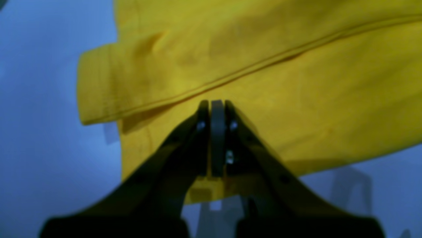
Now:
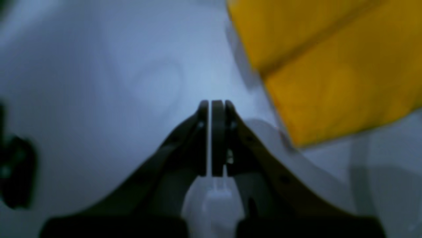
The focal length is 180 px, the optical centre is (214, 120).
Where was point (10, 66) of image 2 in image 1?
out of view
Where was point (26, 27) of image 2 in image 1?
out of view
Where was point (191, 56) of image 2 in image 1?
hidden
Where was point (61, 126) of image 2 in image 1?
out of view
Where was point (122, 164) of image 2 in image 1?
out of view
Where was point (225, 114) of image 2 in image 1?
on the gripper
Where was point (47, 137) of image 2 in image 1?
out of view
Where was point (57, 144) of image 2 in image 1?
out of view
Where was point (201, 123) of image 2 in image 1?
on the gripper
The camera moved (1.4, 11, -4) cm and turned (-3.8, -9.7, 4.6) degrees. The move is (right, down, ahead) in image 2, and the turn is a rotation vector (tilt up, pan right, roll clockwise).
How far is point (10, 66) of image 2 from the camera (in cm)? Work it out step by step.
Match in image 1: out of view, so can't triangulate
Depth ≈ 29.0 cm
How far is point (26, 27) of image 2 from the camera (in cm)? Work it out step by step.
Match in image 1: out of view, so can't triangulate
Depth ≈ 27.5 cm
